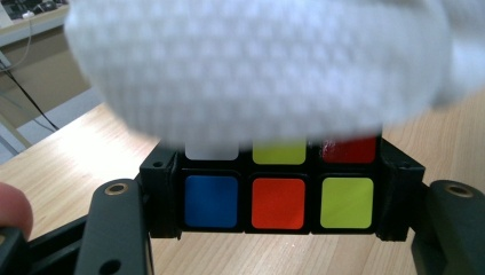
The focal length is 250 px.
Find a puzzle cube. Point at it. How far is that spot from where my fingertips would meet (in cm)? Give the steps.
Where the fingertips would meet: at (264, 141), depth ≈ 11.2 cm
Puzzle cube: at (278, 194), depth ≈ 7.8 cm
Forward = object depth - fingertip depth = 7.8 - 11.2 = -3.4 cm
Right of the fingertips ≈ 0.2 cm
Down from the fingertips ≈ 1.6 cm
Total distance = √(forward² + right² + down²) = √((-3.4)² + 0.2² + 1.6²) = 3.8 cm
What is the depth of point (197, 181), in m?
0.079
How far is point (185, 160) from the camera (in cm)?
8.0
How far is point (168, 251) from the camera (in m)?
0.207
